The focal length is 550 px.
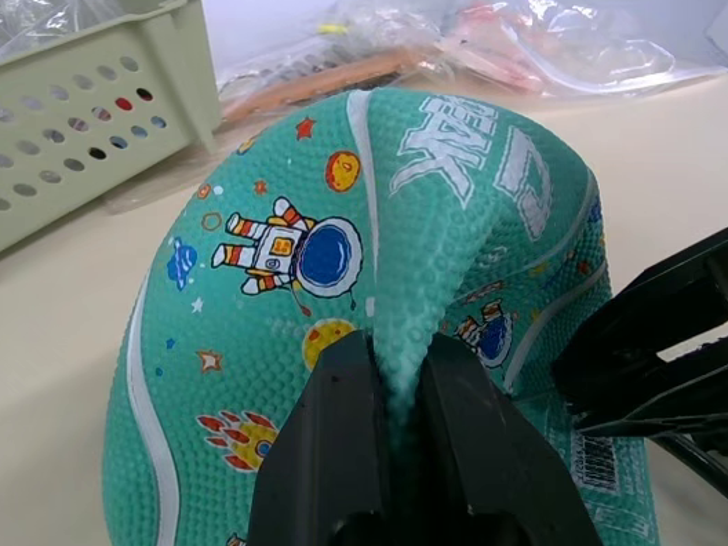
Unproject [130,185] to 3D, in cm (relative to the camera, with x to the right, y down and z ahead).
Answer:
(-17.7, -6.6, 40.4)

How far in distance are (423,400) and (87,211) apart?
0.38m

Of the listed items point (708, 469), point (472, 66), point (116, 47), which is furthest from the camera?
point (472, 66)

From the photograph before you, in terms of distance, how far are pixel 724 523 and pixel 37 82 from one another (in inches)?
15.80

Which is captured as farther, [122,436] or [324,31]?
[324,31]

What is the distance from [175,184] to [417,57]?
0.27m

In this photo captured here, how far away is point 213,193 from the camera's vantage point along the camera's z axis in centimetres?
13.1

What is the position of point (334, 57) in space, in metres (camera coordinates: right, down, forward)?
(-0.032, -0.231, 0.587)

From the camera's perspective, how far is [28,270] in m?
0.33

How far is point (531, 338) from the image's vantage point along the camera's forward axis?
0.504 ft

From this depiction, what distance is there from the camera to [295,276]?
116mm

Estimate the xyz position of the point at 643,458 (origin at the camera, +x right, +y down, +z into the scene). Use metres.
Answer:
(0.082, 0.055, 0.160)

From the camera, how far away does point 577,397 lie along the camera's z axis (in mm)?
152

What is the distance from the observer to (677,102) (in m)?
0.49

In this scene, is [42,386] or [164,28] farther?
[164,28]

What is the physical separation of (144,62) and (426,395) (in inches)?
14.65

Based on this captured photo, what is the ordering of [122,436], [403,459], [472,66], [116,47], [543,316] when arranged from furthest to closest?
[472,66] → [116,47] → [543,316] → [122,436] → [403,459]

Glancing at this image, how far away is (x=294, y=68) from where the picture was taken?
0.56m

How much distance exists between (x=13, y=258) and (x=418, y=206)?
345 mm

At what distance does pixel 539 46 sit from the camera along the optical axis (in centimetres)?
56.4

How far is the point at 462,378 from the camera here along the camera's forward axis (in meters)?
0.07

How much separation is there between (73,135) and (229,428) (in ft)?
1.00
